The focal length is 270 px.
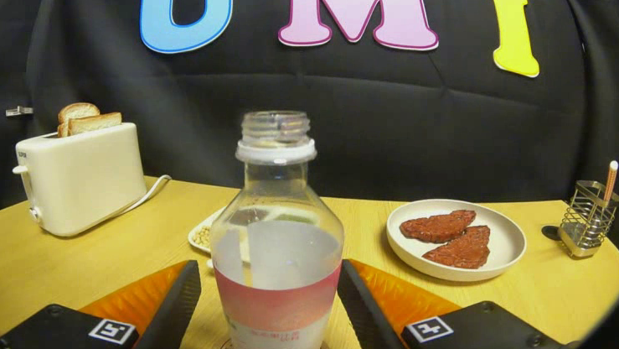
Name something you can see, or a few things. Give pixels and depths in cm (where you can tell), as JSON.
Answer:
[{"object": "white plate", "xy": [502, 246], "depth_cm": 29.9}, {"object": "small dish", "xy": [204, 234]}, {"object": "cream toaster", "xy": [82, 179], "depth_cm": 29.7}, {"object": "wire holder", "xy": [586, 217]}]

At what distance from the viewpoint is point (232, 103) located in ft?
1.885

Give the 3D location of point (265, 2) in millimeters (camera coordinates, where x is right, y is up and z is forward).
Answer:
(-86, 430, 487)

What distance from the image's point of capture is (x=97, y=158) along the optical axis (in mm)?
323

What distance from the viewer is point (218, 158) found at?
2.052ft

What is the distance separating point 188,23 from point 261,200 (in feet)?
2.129

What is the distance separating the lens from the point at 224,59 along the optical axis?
542 millimetres

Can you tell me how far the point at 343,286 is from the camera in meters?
0.140

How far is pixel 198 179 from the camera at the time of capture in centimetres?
65.0

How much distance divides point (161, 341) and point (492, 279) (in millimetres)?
323

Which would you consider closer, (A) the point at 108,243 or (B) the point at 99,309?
(B) the point at 99,309

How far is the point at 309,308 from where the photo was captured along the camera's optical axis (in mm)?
108

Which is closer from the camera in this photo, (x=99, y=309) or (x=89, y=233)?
(x=99, y=309)

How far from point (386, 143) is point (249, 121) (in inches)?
19.66

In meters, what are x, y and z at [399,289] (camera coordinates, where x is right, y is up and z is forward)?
(0.044, -0.063, 0.116)

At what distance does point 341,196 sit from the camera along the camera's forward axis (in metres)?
0.612

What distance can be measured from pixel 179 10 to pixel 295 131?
673mm
